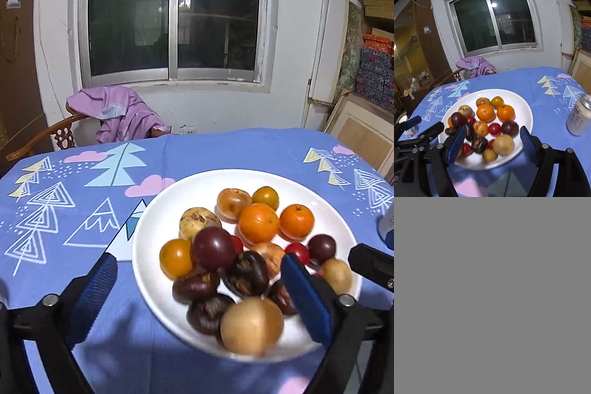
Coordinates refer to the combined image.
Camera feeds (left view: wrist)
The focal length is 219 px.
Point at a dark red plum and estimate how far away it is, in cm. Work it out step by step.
Position in the image: (214, 248)
Edges: (199, 267), (227, 232)
Size in the image = √((227 − 199)² + (267 − 232)²) = 45 px
Real size ≈ 3.9 cm
Depth = focal length × real size ÷ size in the image = 219 × 3.9 ÷ 45 = 19.0 cm
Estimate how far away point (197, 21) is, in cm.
98.6
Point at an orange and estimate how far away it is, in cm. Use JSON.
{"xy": [258, 222], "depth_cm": 22.0}
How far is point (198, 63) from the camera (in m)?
1.161
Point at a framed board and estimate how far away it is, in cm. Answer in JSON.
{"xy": [368, 140], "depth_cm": 94.5}
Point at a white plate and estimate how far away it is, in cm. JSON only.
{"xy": [326, 207], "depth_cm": 26.5}
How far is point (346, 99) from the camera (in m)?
1.102
